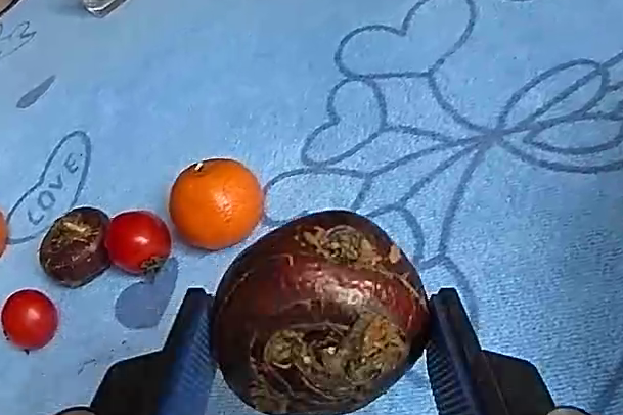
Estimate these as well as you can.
> Teleop here, how wide is the orange at (x=218, y=201) so I can set the jaws, in cm? Return JSON.
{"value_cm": 3.9}
> Please give distance of the blue cloth at (x=507, y=86) from the orange at (x=218, y=201). [cm] Return JSON.
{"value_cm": 13.3}
